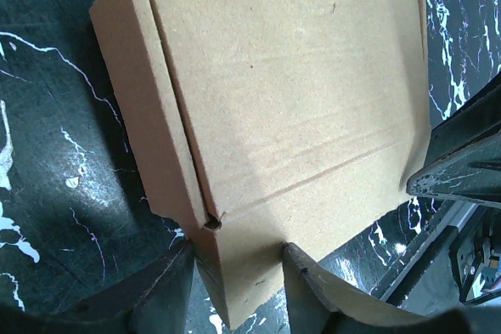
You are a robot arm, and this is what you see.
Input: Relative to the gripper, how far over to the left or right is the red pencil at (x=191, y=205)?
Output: I don't see any red pencil in this image.
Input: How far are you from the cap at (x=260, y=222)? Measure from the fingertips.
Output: The camera can't see the cap from here.
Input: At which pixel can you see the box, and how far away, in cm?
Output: (x=290, y=102), 13.7 centimeters
